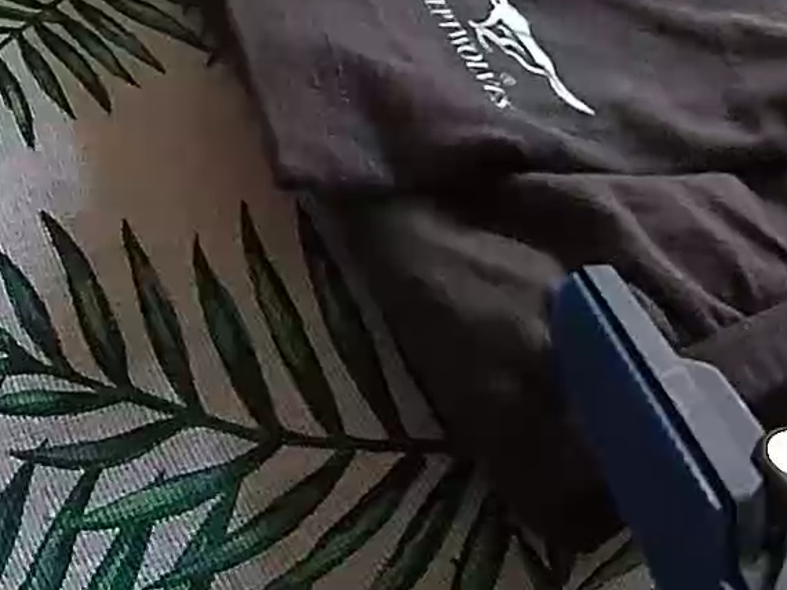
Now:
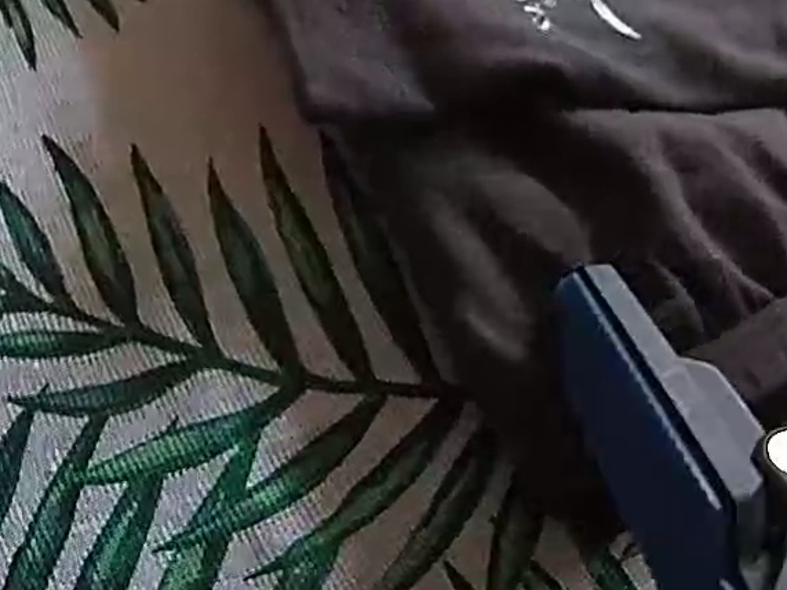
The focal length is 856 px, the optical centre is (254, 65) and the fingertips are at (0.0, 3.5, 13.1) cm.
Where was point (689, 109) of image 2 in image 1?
[642, 173]
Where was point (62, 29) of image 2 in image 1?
[58, 111]
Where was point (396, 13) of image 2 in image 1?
[366, 91]
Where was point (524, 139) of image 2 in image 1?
[487, 206]
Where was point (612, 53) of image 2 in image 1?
[567, 128]
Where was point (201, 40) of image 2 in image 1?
[187, 122]
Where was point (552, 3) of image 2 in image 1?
[511, 82]
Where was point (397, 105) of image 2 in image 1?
[365, 179]
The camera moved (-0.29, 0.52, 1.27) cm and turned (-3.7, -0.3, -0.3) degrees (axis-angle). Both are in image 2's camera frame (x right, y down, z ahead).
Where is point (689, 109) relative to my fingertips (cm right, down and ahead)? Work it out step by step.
Same point in image 1: (642, 173)
Lens distortion: too large to triangulate
Depth ≈ 14.4 cm
Right of the camera ≈ 8.1 cm
Down from the camera ≈ 0.8 cm
Offset = (right, down, depth) - fingertips = (8.1, 0.8, 14.4) - (0.0, 3.5, 13.1) = (8.1, -2.7, 1.3) cm
If I closed now, would that point be between the fingertips? no
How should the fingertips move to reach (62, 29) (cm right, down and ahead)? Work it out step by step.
Same point in image 1: (58, 111)
Lens distortion: small
Without the rotation = (58, 111) rotated by (3.7, 0.3, 0.3) degrees = (63, 55)
Parallax in y = 55 - 29 = 26 px
Pixels from centre = 55 - 65 = -10 px
Depth = (focal length × move down - pixels from centre × move ahead) / parallax = (856 × 0.52 - (-10) × 1.27) / 26 = (445.12 - (-12.7)) / 26 = 457.82 / 26 = 17.6 cm
Right of the camera = (x - centre x) × depth / focal length = (62 - 254) × 17.6 / 856 = -3.9 cm
Down from the camera = (y - centre y) × depth / focal length = (29 - 65) × 17.6 / 856 = -0.7 cm
Offset = (right, down, depth) - fingertips = (-3.9, -0.7, 17.6) - (0.0, 3.5, 13.1) = (-3.9, -4.2, 4.5) cm
If I closed now, would that point be between the fingertips? no
